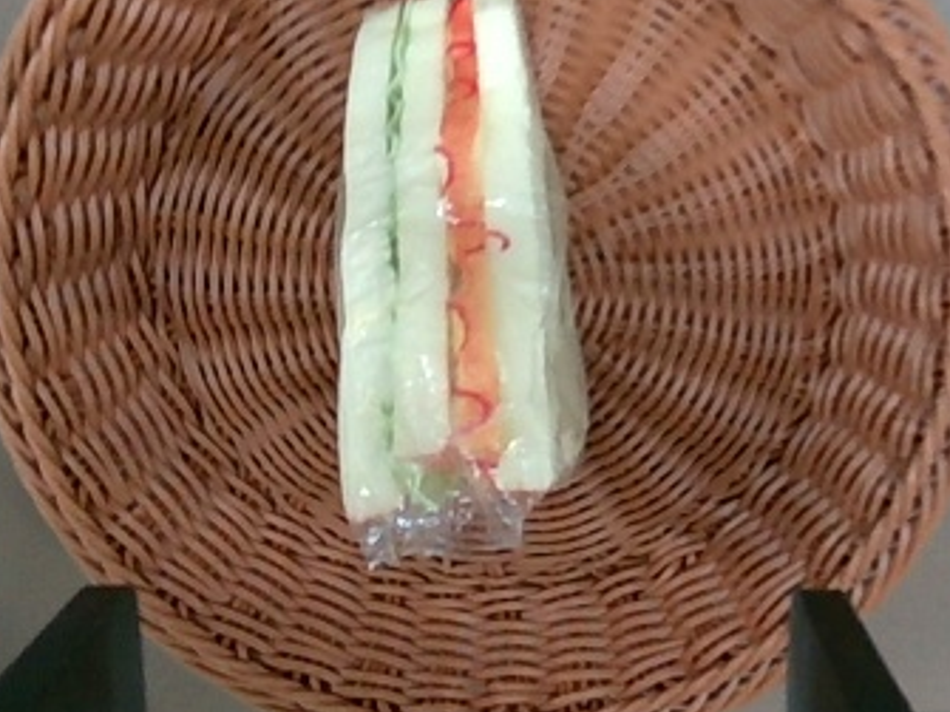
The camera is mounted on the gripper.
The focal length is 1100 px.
[INFO] gripper-closest of the round reddish-brown wicker basket @ 775,270 and the sandwich @ 457,253: The sandwich
